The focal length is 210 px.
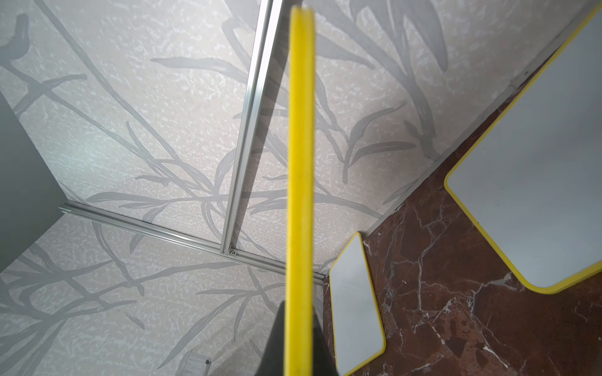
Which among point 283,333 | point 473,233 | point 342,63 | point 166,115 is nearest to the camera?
point 283,333

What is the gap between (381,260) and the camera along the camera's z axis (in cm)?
51.0

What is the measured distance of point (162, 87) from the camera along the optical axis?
434 millimetres

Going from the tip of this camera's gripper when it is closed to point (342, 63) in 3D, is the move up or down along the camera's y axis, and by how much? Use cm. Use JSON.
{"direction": "up", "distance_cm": 25.4}

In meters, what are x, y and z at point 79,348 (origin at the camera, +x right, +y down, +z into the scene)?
(-0.556, 0.385, 0.546)

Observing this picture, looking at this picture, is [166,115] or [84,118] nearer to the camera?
[166,115]

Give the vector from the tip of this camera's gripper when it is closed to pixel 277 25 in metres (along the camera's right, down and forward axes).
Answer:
(-0.025, -0.276, 0.216)

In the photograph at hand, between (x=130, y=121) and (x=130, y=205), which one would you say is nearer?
(x=130, y=121)

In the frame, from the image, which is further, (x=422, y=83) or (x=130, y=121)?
(x=130, y=121)

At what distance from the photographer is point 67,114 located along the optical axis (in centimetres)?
50.5

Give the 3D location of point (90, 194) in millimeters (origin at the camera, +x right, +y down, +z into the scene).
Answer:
(-671, 17, 697)

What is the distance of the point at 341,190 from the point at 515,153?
0.325 m

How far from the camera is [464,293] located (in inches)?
12.06

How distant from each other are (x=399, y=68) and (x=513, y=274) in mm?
320

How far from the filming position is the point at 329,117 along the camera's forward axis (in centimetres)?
43.3

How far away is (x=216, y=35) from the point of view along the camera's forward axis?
362 millimetres

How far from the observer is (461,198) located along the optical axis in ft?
1.142

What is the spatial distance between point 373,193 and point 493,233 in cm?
27.2

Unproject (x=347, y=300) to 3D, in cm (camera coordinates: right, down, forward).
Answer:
(15.0, 28.9, 59.0)

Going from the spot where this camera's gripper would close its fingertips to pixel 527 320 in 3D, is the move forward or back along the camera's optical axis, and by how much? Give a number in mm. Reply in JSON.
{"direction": "forward", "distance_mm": 139}

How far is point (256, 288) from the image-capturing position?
0.768 m

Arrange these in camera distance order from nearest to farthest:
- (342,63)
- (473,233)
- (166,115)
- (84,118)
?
(473,233), (342,63), (166,115), (84,118)

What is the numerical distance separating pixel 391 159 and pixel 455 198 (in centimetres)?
15.0

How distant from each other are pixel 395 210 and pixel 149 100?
60.2cm

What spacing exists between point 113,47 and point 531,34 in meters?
0.693

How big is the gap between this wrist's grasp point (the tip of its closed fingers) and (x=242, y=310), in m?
0.721

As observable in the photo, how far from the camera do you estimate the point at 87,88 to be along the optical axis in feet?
1.496
